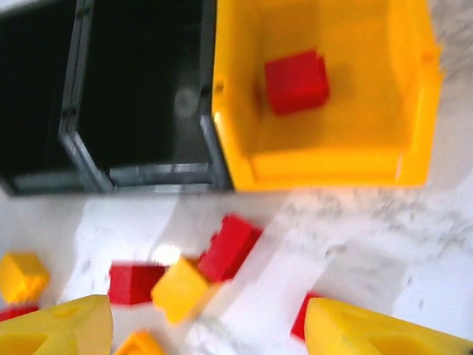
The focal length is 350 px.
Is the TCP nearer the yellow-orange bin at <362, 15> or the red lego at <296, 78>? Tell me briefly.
Should be the red lego.
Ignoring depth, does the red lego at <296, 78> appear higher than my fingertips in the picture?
Yes.
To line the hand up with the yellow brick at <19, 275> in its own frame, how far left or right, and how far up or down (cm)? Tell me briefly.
It's 17.5 cm left and 14.0 cm down.
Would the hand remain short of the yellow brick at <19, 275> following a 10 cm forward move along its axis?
Yes
